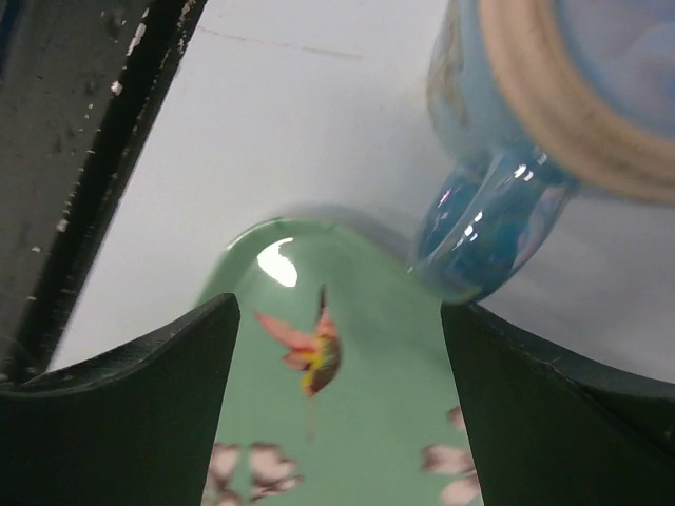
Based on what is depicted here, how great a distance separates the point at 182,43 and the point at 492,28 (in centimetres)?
16.3

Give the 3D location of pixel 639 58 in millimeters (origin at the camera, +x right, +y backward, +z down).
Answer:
(51, -70, -34)

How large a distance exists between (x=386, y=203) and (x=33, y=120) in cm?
17.6

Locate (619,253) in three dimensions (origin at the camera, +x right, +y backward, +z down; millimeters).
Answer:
(124, -182, -1)

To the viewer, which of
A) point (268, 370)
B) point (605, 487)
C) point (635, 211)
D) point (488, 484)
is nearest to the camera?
point (605, 487)

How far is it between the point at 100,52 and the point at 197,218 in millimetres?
88

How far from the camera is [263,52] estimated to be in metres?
0.183

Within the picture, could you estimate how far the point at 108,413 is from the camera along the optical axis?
69 mm

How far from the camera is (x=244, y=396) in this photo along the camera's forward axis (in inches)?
8.42

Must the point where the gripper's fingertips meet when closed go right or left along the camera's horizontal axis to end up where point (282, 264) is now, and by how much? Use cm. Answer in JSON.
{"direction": "left", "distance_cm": 2.7}

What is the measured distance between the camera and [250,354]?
0.686 feet

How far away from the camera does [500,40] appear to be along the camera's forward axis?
0.073 meters

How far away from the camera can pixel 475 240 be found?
3.84 inches

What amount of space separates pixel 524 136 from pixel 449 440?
17.2 centimetres

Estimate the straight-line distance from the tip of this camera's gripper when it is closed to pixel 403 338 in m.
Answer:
0.062

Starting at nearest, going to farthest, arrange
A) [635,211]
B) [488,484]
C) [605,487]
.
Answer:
1. [605,487]
2. [488,484]
3. [635,211]

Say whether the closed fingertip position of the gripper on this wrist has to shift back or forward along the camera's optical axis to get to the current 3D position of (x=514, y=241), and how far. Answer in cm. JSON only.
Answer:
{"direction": "back", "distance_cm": 5.4}

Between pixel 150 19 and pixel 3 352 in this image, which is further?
pixel 3 352

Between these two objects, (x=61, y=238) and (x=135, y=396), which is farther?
(x=61, y=238)

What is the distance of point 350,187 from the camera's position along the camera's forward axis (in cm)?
19.0

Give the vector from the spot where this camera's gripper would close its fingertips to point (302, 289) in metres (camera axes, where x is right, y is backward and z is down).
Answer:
(-0.018, -0.050, 0.000)

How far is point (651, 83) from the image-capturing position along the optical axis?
0.070 m

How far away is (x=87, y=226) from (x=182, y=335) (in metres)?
0.148

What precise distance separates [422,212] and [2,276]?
0.731 feet

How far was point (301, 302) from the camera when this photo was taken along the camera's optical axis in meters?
0.200

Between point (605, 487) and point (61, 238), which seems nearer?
point (605, 487)

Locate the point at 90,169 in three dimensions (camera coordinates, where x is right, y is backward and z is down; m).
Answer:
(-0.125, -0.203, -0.043)
